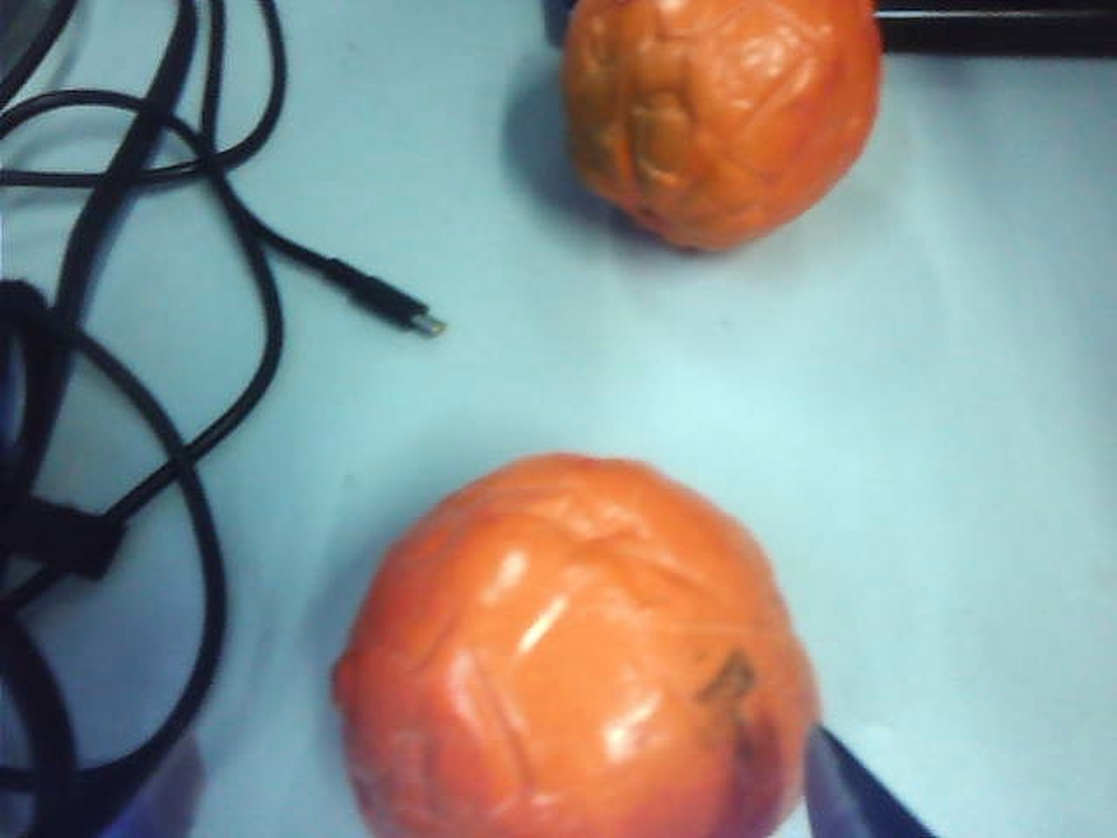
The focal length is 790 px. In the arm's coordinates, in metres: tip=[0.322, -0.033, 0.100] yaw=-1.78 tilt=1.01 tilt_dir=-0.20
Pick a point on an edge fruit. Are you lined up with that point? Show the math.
Edge fruit: at (576, 655)
Going straight down, the gripper lands at: (500, 745)
Error right in the image ~ 0.009 m
Error up in the image ~ 0.010 m
Image right, in the arm's axes = (cos(yaw), sin(yaw)) = (cos(-1.78), sin(-1.78)) = (-0.208, -0.978)
Image up, in the arm's axes = (-sin(yaw), cos(yaw)) = (0.978, -0.208)
Move = error right * image right + error up * image up = 0.009 * (-0.208, -0.978) + 0.010 * (0.978, -0.208) = (0.008, -0.011) m
Target = tip + move = (0.322, -0.033) + (0.008, -0.011) = (0.330, -0.044) m
Distance to move = sqrt(0.008**2 + (-0.011)**2) = 0.014 m
Lined up (within 0.02 m)? 0.014 < 0.02, so yes
